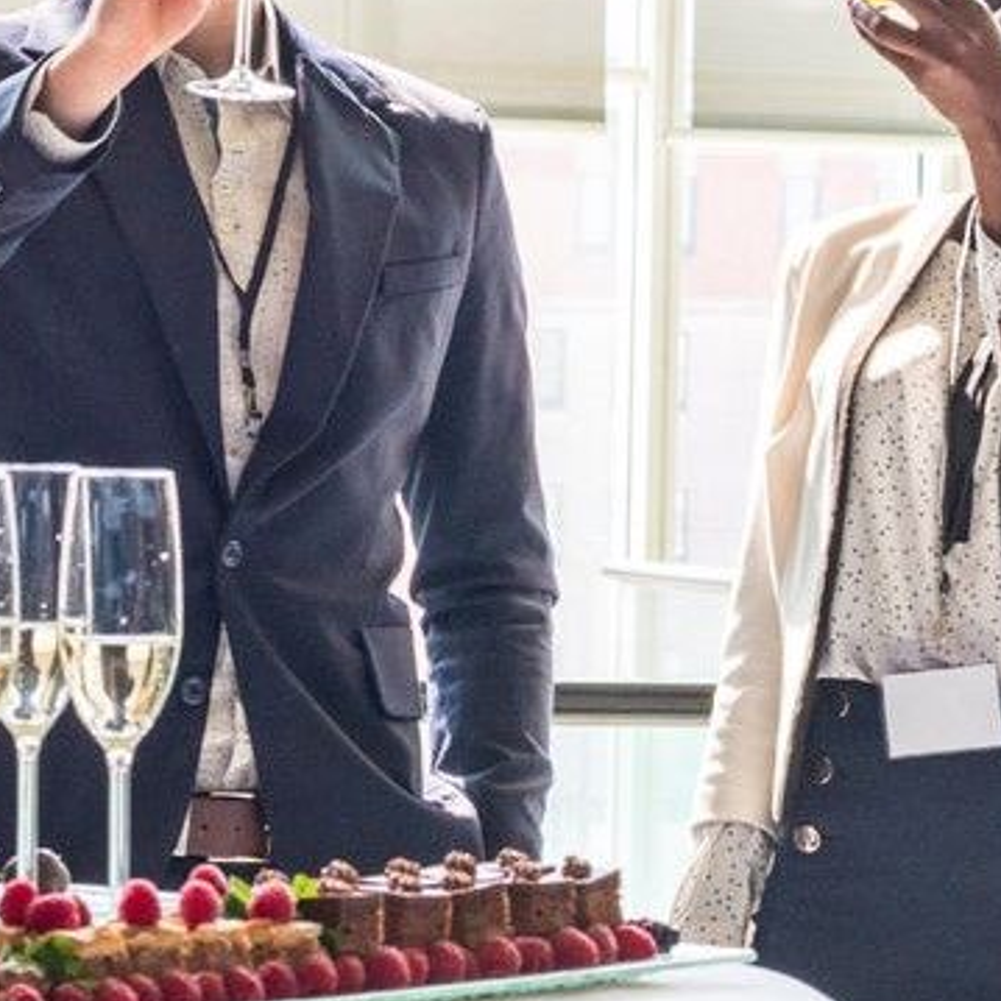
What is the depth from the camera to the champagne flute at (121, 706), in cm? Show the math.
Opposite edges: (121, 470), (119, 891)
Actual size across the line of sight ≈ 22.7 cm
Size in pixels = √((121 − 119)² + (891 − 470)²) = 421 px
Focal length ≈ 5380 px
Depth = focal length × actual size / size in pixels = 5380 × 22.7 / 421 = 290.1 cm
